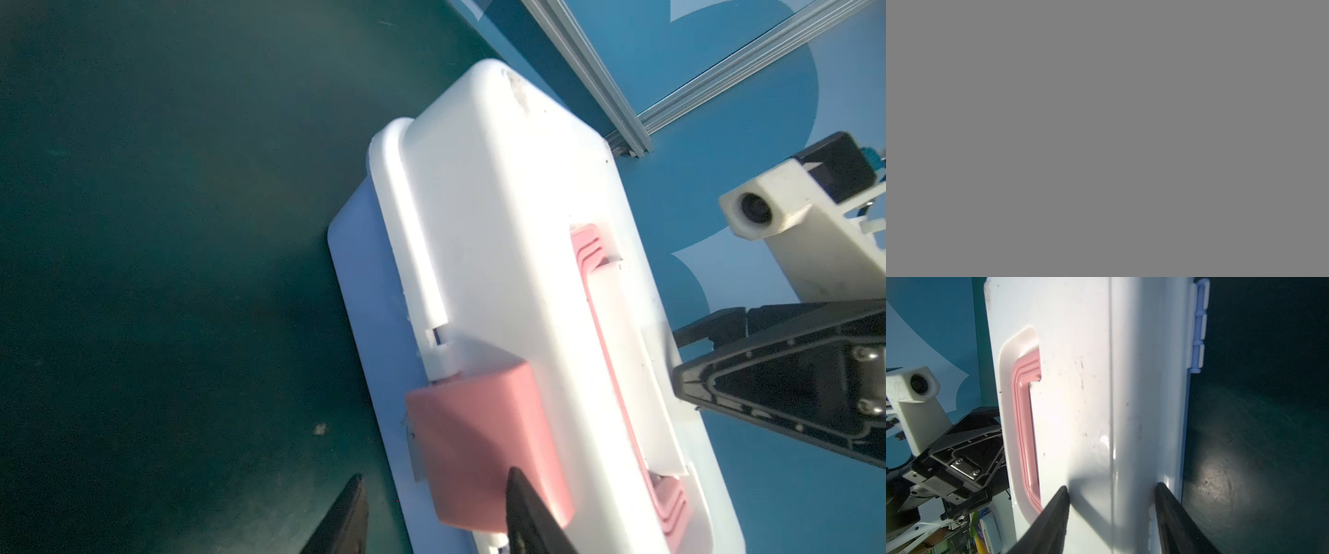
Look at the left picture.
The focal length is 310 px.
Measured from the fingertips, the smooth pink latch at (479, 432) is 2 centimeters away.
